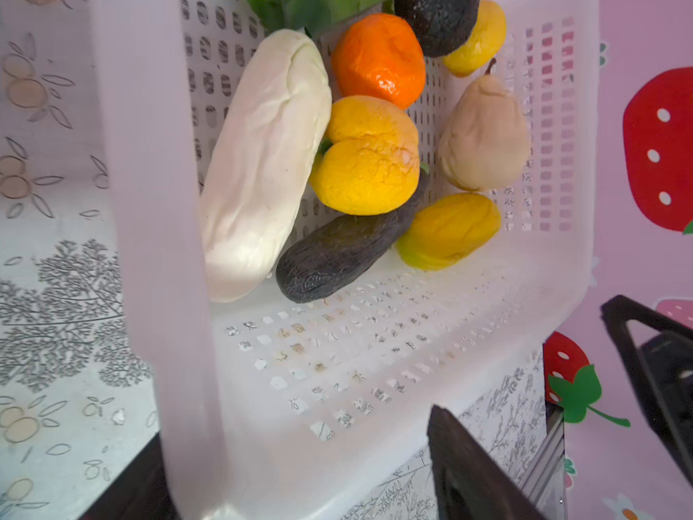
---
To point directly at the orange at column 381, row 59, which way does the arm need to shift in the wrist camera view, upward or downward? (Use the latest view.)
up

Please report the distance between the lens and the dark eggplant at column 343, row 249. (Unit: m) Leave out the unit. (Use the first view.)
0.20

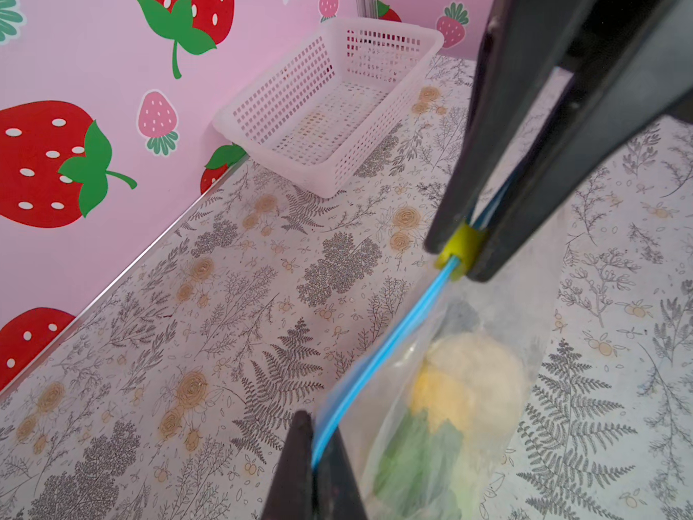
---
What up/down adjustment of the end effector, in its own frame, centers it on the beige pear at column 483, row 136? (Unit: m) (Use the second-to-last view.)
0.03 up

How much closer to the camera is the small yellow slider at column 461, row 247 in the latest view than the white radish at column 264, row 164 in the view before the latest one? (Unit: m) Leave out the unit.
0.06

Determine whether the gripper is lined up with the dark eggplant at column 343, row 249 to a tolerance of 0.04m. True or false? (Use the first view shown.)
True.

